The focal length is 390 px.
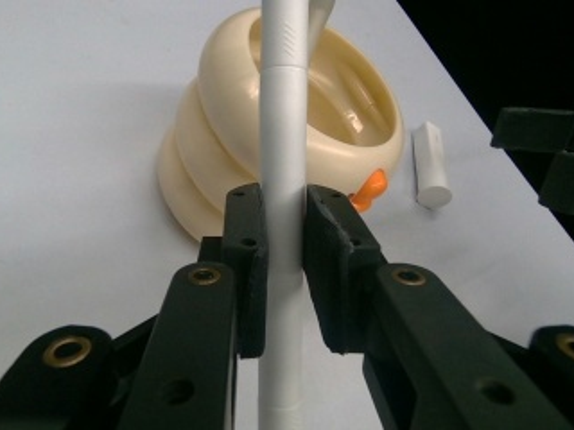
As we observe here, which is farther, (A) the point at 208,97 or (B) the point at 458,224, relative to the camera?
(B) the point at 458,224

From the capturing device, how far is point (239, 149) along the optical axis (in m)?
0.150

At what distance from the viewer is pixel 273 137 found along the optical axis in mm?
90

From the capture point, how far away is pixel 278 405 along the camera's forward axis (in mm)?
95

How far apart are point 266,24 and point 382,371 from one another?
77 millimetres

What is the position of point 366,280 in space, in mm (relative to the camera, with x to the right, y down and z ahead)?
(15, 12, 74)

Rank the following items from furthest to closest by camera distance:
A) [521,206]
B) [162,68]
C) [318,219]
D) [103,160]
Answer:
[521,206]
[162,68]
[103,160]
[318,219]

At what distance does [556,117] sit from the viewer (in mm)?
230

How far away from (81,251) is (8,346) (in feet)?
0.159

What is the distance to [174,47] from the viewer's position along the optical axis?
27.5 centimetres

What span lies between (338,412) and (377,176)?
0.128 meters

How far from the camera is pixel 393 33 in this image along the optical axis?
50.7 centimetres

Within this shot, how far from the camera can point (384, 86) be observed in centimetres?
19.5

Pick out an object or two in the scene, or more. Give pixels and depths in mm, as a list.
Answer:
- pen (282,117): 89 mm
- short white stub (433,167): 340 mm

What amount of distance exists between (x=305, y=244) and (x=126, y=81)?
19.9 cm

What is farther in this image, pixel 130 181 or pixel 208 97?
pixel 130 181

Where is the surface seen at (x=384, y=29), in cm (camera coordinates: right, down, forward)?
(12.2, -23.3, 49.7)

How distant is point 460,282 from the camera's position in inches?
12.57
